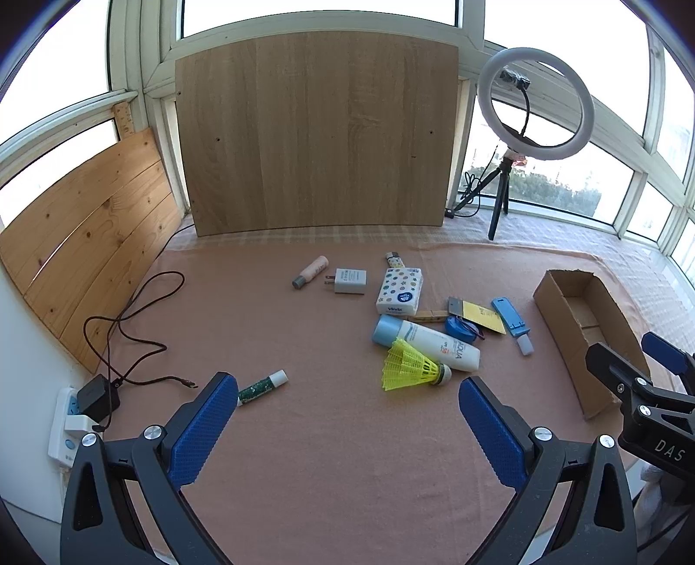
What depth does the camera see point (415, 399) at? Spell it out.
Twelve inches
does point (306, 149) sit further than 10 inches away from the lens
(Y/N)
Y
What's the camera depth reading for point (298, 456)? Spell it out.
Ten inches
